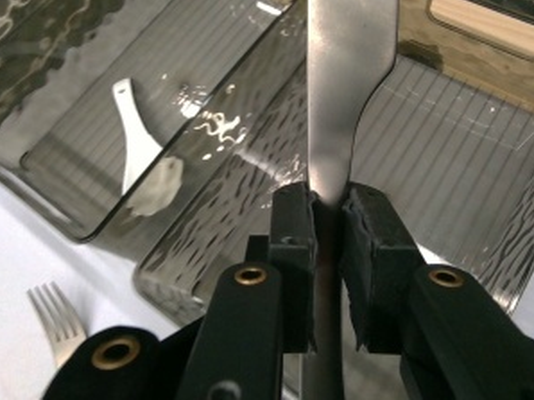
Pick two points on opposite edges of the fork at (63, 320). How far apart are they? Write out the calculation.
Actual size ≈ 2.3 cm
Edge pixels: (45, 328), (76, 315)
Apparent size = √((76 - 45)² + (328 - 315)²) = 34 px
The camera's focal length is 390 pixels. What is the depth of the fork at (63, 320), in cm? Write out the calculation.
Depth = focal length · actual size / apparent size = 390 · 2.3 / 34 = 26.4 cm
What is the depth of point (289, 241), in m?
0.075
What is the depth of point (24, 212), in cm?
29.5
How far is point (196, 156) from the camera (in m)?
0.241
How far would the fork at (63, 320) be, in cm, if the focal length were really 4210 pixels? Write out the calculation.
Depth = focal length · actual size / apparent size = 4210 · 2.3 / 34 = 284.8 cm
